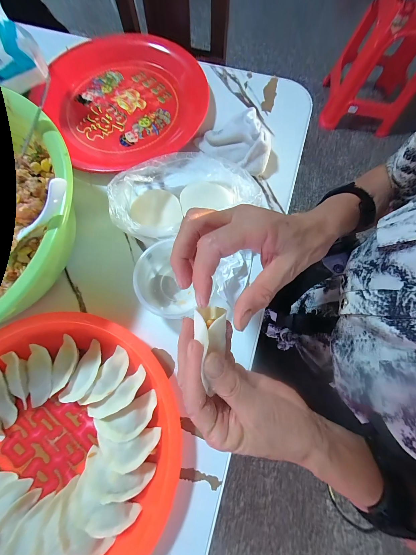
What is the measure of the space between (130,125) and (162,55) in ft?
0.496

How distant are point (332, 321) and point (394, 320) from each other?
12.7 centimetres

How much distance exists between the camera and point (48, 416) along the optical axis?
0.268 meters

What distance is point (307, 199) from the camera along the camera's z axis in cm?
102.1

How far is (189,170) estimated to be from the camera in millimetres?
335

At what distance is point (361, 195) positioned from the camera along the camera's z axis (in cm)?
24.8

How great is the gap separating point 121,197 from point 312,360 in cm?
36.4

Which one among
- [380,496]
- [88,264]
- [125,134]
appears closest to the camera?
[380,496]

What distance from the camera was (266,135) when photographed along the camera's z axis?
33.1 centimetres

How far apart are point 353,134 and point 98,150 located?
1234 millimetres

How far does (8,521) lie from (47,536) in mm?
44

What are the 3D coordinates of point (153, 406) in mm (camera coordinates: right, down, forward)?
(-67, 158, 265)

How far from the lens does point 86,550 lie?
218 mm

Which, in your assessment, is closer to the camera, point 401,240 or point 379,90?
point 401,240

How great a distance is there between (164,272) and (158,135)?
249mm

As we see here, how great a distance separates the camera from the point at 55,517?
23.0 centimetres

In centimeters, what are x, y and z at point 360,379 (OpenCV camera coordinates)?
(14.8, 9.9, 20.9)

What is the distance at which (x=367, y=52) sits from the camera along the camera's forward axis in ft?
2.580

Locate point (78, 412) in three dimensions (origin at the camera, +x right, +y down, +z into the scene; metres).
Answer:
(-0.162, 0.168, 0.269)

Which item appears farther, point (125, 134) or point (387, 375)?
point (125, 134)

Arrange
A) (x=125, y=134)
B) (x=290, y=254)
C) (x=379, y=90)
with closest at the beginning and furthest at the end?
(x=290, y=254)
(x=125, y=134)
(x=379, y=90)

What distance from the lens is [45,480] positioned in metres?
0.251

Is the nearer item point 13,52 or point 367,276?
point 367,276
